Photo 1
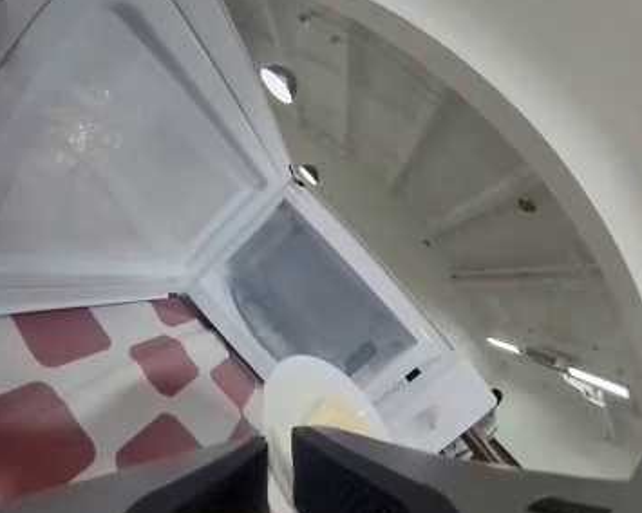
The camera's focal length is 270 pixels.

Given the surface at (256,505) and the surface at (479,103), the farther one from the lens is the surface at (479,103).
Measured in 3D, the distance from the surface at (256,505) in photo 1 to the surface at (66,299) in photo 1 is 23 cm.
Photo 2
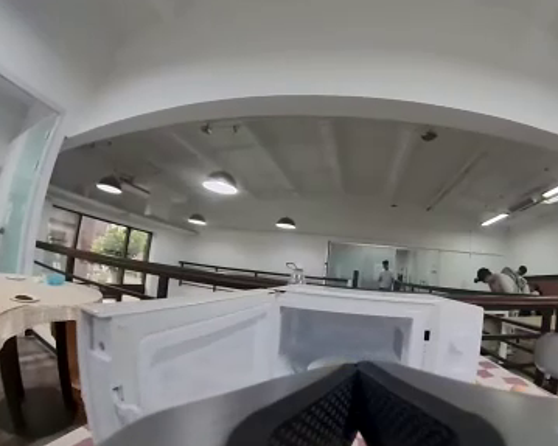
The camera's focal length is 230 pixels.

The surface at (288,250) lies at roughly 440 cm from the camera.
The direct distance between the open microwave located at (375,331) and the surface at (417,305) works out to 26 cm.
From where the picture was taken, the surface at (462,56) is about 116 cm away.
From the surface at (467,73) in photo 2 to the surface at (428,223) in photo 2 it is 324 cm.
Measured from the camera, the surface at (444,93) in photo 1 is 237 cm away.
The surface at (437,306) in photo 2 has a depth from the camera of 35 cm.
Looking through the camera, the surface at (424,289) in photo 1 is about 441 cm away.
